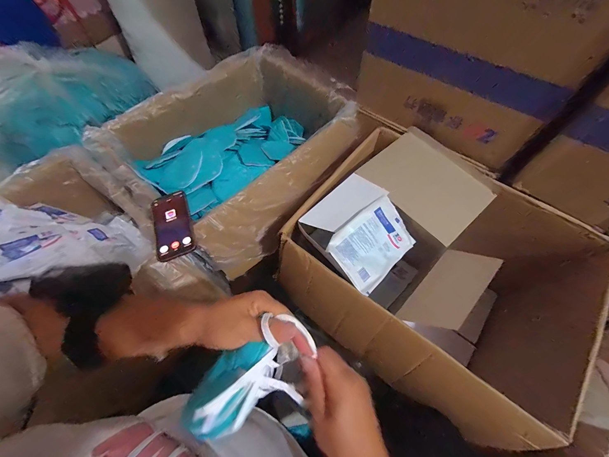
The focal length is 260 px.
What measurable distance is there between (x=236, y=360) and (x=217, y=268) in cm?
37.8

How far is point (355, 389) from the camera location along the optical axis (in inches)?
10.35

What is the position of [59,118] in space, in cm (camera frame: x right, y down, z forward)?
(-100.6, -45.1, 107.7)

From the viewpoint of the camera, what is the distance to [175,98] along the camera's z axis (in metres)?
0.778

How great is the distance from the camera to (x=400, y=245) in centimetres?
55.3

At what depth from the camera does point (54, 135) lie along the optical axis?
1.111 metres

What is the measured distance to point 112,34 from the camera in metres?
1.497

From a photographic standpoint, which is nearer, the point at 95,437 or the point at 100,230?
the point at 95,437

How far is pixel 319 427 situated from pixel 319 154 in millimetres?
601

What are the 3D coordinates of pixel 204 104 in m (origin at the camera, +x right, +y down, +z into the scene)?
(-0.334, -0.415, 0.879)

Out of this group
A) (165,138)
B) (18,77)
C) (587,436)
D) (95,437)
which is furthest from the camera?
(18,77)

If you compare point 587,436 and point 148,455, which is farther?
point 587,436

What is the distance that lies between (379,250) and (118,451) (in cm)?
46.2

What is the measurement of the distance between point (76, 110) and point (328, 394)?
1.429 m

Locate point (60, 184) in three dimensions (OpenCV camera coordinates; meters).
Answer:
(-0.621, -0.110, 0.668)

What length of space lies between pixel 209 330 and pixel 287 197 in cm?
44.8

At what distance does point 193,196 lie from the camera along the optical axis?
26.50 inches

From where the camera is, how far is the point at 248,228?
24.37 inches

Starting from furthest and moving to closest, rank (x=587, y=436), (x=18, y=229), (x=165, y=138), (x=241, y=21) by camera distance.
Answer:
1. (x=241, y=21)
2. (x=165, y=138)
3. (x=18, y=229)
4. (x=587, y=436)

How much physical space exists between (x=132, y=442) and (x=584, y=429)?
61.3cm

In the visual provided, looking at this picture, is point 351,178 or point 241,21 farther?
point 241,21

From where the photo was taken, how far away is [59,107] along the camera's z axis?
41.53 inches

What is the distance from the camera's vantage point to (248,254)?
0.638 meters
